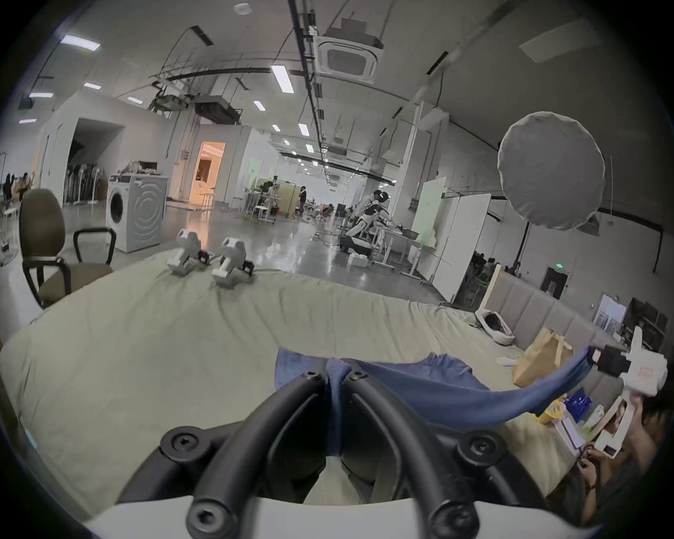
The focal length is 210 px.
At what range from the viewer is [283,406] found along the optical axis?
6.3 cm

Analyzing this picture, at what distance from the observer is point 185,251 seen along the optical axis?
2.364 ft

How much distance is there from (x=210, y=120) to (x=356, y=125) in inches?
206.65

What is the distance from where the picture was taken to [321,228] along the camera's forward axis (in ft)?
21.107

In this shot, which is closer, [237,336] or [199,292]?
[237,336]

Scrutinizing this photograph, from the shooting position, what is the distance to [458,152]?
221.31 inches

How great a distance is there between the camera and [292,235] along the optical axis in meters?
4.805

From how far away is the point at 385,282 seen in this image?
3172mm

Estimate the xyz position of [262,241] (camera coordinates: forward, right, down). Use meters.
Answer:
(3.621, -1.357, -0.521)

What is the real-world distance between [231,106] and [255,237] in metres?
5.492

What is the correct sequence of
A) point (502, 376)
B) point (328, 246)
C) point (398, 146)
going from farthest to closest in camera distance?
point (398, 146) → point (328, 246) → point (502, 376)

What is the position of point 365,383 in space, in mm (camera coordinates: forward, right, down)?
(77, 12, 48)

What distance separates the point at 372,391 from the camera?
2.84 inches

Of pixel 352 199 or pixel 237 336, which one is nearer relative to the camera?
pixel 237 336

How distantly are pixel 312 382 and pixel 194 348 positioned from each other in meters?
0.466

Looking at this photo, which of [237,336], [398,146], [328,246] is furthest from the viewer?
[398,146]

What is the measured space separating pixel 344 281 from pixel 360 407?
2.708 m

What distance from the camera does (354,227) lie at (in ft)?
14.163

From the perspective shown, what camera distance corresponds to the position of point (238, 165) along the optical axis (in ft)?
18.850

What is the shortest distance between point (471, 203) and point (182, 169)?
8115 millimetres

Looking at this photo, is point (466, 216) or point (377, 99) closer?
point (466, 216)

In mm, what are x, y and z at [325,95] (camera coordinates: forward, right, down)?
(5621, -401, -6144)

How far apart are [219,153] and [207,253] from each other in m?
7.080
